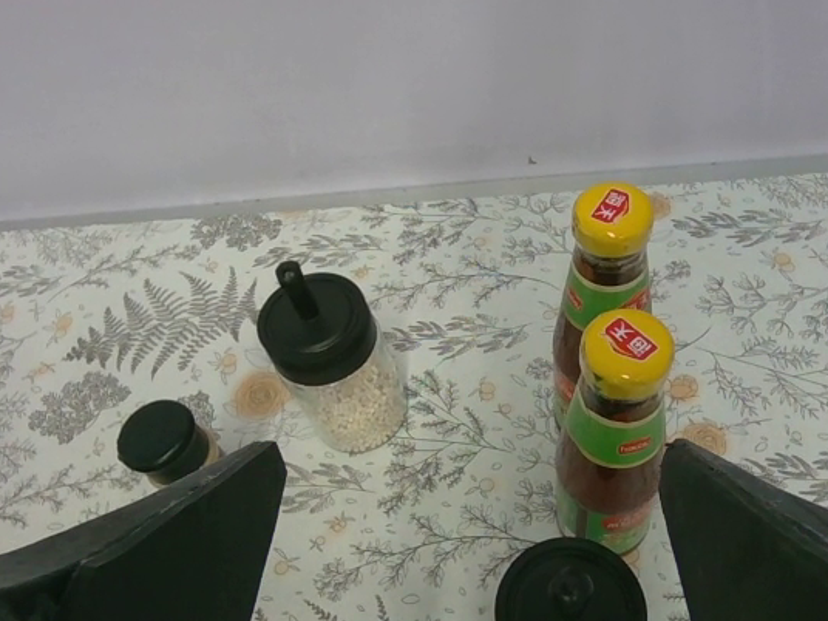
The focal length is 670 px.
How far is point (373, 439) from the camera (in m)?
0.430
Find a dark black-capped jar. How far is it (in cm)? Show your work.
Pixel: (167, 447)
Opposite edges: (135, 470), (193, 420)
Span in the image = sqrt((193 - 135)^2 + (470 - 420)^2) = 77 px
Actual span: about 3.7 cm
Depth = focal length * actual span / span in the image = 670 * 3.7 / 77 = 32.2 cm
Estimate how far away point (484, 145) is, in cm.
54.9
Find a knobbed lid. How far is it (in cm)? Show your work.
Pixel: (572, 601)
Opposite edges: (496, 618), (646, 618)
Span in the image = 646 - 496 = 150 px
Actual span: about 6.0 cm
Depth = focal length * actual span / span in the image = 670 * 6.0 / 150 = 26.8 cm
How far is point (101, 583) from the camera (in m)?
0.079
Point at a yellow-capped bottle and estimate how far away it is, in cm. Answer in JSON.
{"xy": [607, 281], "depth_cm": 28.9}
